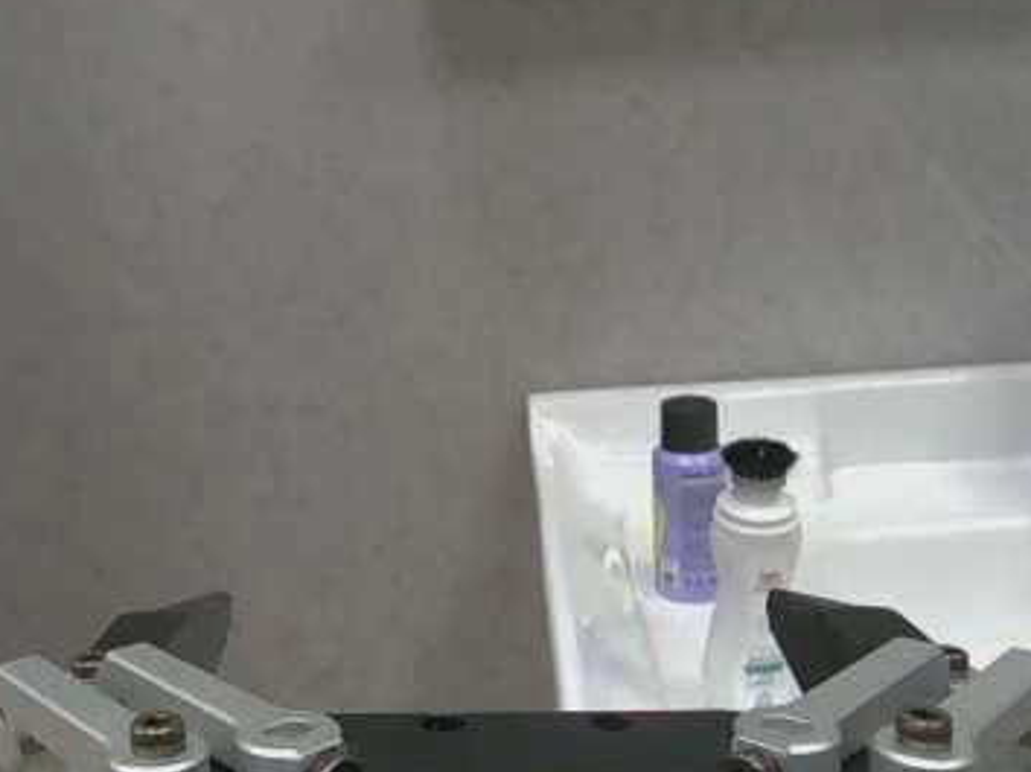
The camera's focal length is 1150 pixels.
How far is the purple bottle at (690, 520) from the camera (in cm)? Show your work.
True size ~ 12.7 cm
Edges: (690, 397), (690, 601)
Size in the image = 601 - 397 = 204 px
Depth = focal length * true size / size in the image = 1150 * 12.7 / 204 = 71.6 cm
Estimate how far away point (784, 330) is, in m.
0.871
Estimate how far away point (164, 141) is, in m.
0.841
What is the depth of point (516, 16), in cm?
80.9
